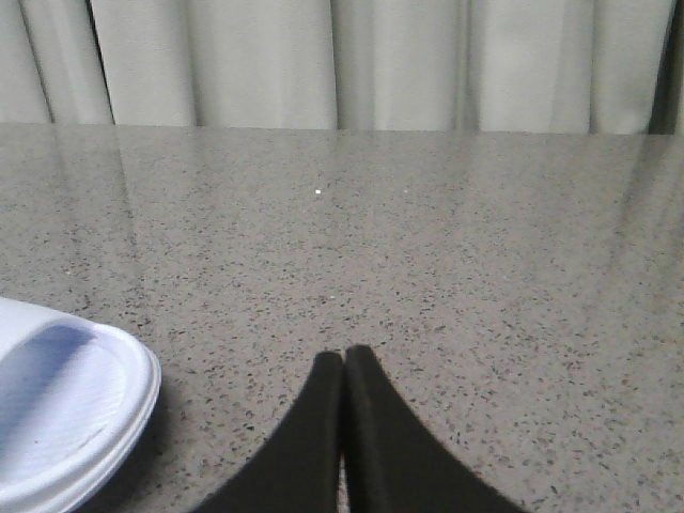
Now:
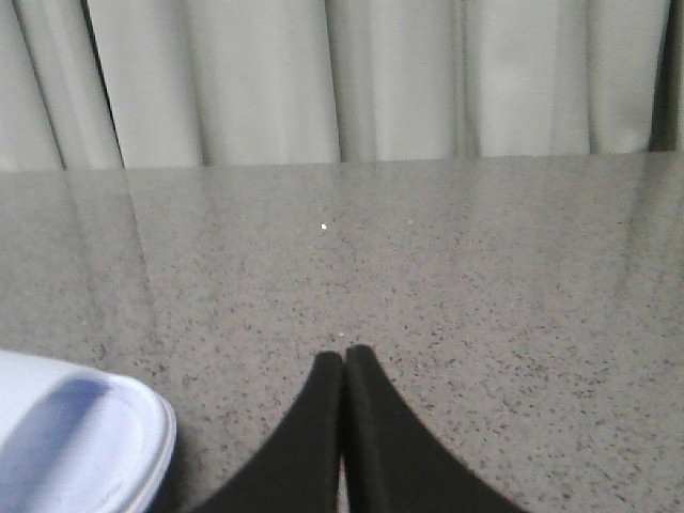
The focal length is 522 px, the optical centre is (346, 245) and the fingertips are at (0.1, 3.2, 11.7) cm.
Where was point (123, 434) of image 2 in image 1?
[106, 382]
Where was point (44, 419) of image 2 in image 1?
[24, 363]
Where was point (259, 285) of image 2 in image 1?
[250, 246]
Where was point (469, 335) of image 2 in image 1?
[461, 303]
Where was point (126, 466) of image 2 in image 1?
[108, 413]
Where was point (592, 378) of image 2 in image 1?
[582, 351]
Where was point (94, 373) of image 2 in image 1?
[78, 321]
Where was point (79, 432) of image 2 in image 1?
[61, 377]
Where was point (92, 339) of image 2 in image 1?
[76, 289]
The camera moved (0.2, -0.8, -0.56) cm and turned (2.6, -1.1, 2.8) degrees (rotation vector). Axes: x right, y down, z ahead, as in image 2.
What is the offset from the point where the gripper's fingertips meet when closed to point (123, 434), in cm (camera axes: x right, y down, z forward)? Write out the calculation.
In image 1: (106, 382)
Lens distortion: small
Corrected for the turn = (106, 382) rotated by (-2.6, 1.1, -2.8) degrees = (122, 418)
Disparity in y = 418 - 434 = -16 px
Pixels from centre = 418 - 245 = 173 px
Depth = (focal length * move down - pixels from centre * move ahead) / disparity = (522 * (-0.8) - 173 * (-0.56)) / (-16) = (-417.6 - (-96.88)) / (-16) = -320.72 / (-16) = 20.0 cm
Right of the camera = (x - centre x) * depth / focal length = (123 - 346) * 20.0 / 522 = -8.5 cm
Down from the camera = (y - centre y) * depth / focal length = (434 - 245) * 20.0 / 522 = 7.2 cm
From the fingertips = (right, down, depth) - fingertips = (-8.5, 7.2, 20.0) - (0.1, 3.2, 11.7) = (-8.6, 4.0, 8.3) cm
Between the fingers? no
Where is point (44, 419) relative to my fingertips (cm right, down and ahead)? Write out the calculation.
In image 1: (24, 363)
Lens distortion: small
Corrected for the turn = (24, 363) rotated by (-2.6, 1.1, -2.8) degrees = (41, 402)
Disparity in y = 402 - 419 = -17 px
Pixels from centre = 402 - 245 = 157 px
Depth = (focal length * move down - pixels from centre * move ahead) / disparity = (522 * (-0.8) - 157 * (-0.56)) / (-17) = (-417.6 - (-87.92)) / (-17) = -329.68 / (-17) = 19.4 cm
Right of the camera = (x - centre x) * depth / focal length = (44 - 346) * 19.4 / 522 = -11.2 cm
Down from the camera = (y - centre y) * depth / focal length = (419 - 245) * 19.4 / 522 = 6.5 cm
From the fingertips = (right, down, depth) - fingertips = (-11.2, 6.5, 19.4) - (0.1, 3.2, 11.7) = (-11.3, 3.3, 7.7) cm
Between the fingers? no
